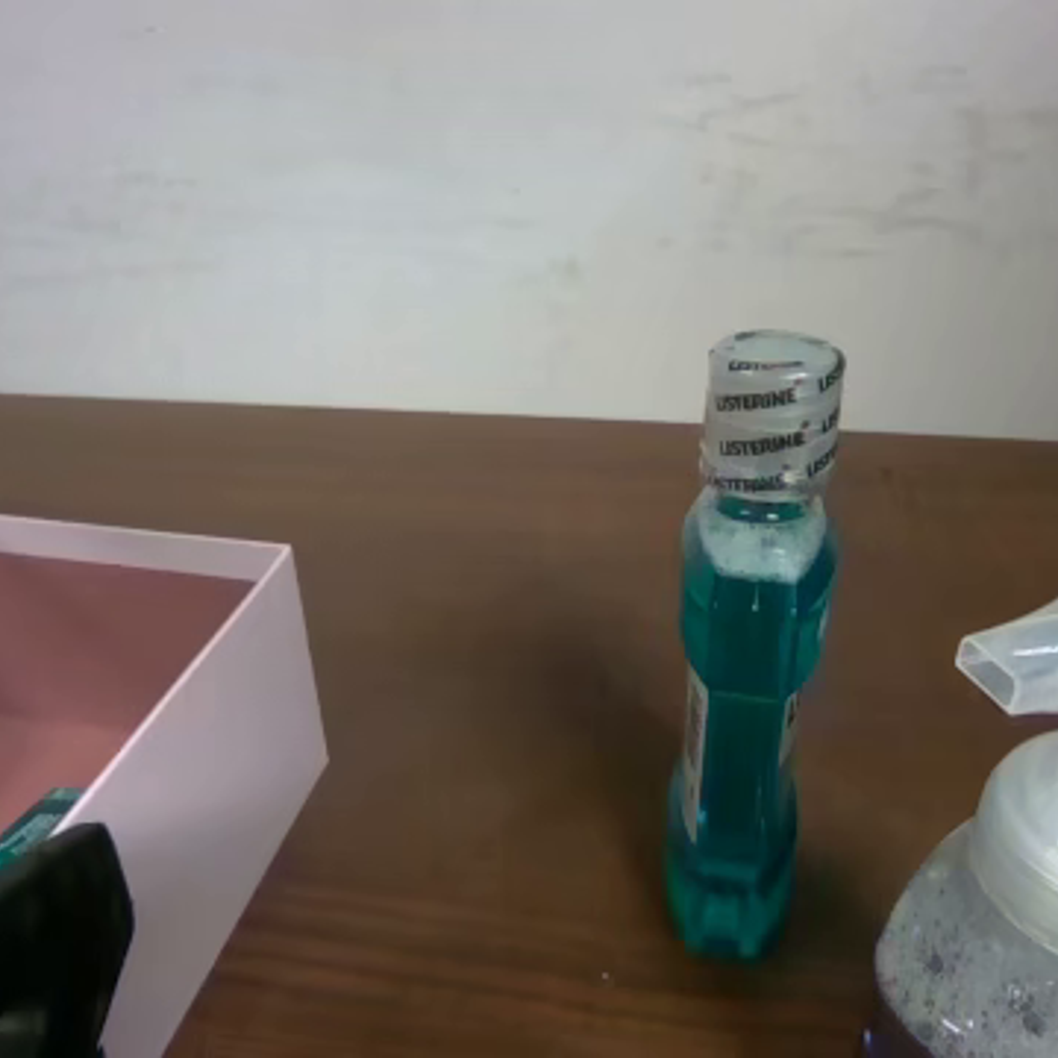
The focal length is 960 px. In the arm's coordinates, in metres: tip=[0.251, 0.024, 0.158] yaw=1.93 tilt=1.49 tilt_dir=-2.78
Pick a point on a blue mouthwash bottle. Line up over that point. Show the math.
Blue mouthwash bottle: at (756, 530)
Going straight down, the gripper lands: below the image
Offset right in the image ~ 0.039 m
Offset up in the image ~ 0.123 m
Image right, in the arm's axes = (cos(yaw), sin(yaw)) = (cos(1.93), sin(1.93)) = (-0.352, 0.936)
Image up, in the arm's axes = (-sin(yaw), cos(yaw)) = (-0.936, -0.352)
Move = offset right * image right + offset up * image up = 0.039 * (-0.352, 0.936) + 0.123 * (-0.936, -0.352) = (-0.129, -0.007) m
Target = tip + move = (0.251, 0.024) + (-0.129, -0.007) = (0.122, 0.017) m
Distance to move = sqrt((-0.129)**2 + (-0.007)**2) = 0.129 m
Already lined up (within 0.02 m)? 0.129 >= 0.02, so no
